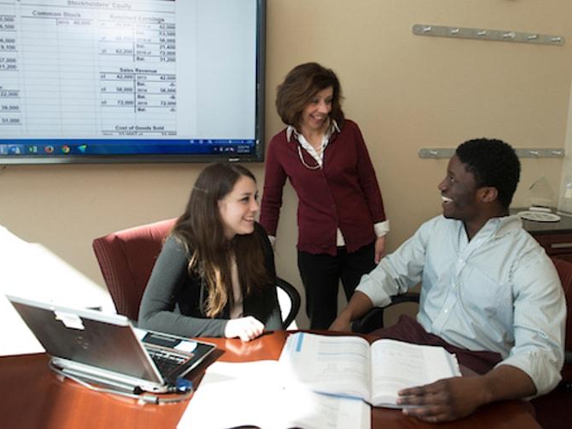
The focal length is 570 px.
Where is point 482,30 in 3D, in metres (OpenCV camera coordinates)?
(1.03, -0.96, 2.94)

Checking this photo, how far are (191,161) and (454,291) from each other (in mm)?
1372

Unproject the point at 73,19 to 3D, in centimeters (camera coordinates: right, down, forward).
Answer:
(-87, -80, 240)

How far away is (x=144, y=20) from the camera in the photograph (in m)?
2.47

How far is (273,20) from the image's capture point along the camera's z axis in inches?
104

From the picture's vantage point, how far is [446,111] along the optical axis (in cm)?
298

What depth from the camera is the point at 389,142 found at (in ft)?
9.57

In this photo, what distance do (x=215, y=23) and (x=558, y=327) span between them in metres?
1.87

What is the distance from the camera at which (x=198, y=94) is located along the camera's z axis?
2.59 meters

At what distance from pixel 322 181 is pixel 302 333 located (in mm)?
1077

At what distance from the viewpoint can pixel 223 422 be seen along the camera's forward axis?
1.12 metres

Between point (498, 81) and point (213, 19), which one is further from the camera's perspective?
point (498, 81)

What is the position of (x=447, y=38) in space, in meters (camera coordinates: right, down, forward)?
(0.83, -0.90, 2.90)

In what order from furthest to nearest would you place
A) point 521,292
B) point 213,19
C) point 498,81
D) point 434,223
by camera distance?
point 498,81, point 213,19, point 434,223, point 521,292

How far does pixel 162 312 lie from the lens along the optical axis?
66.5 inches

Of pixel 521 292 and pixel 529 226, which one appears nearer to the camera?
pixel 521 292

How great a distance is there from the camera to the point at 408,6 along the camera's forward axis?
110 inches

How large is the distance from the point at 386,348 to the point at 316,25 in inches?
70.9

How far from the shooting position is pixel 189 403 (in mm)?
1211

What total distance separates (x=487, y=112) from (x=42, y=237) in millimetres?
2313

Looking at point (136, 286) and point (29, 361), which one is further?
point (136, 286)

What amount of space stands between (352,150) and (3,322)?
5.69 feet

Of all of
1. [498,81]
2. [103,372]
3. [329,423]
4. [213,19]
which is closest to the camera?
[329,423]
